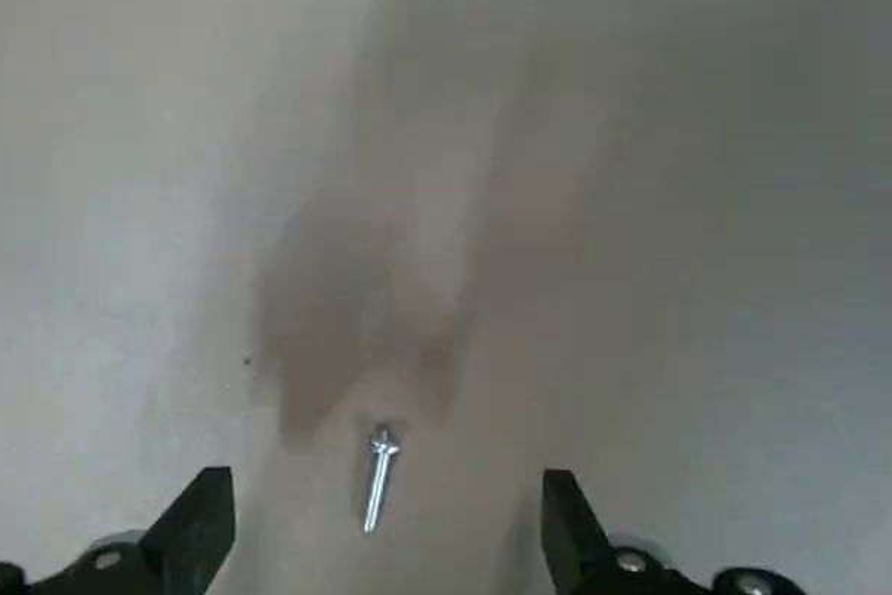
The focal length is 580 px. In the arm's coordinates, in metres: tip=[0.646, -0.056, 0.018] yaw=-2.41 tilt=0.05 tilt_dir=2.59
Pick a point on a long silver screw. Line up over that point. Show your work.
Long silver screw: at (383, 446)
Where the gripper would land: (393, 456)
Gap right in the image ~ -0.003 m
Gap up in the image ~ 0.003 m
Image right, in the arm's axes = (cos(yaw), sin(yaw)) = (cos(-2.41), sin(-2.41)) = (-0.744, -0.668)
Image up, in the arm's axes = (-sin(yaw), cos(yaw)) = (0.668, -0.744)
Move = gap right * image right + gap up * image up = -0.003 * (-0.744, -0.668) + 0.003 * (0.668, -0.744) = (0.004, 0.000) m
Goal = tip + move = (0.646, -0.056) + (0.004, 0.000) = (0.650, -0.056) m
Length of the move = sqrt(0.004**2 + 0.000**2) = 0.004 m
Lined up already (within 0.02 m)? 0.004 < 0.02, so yes
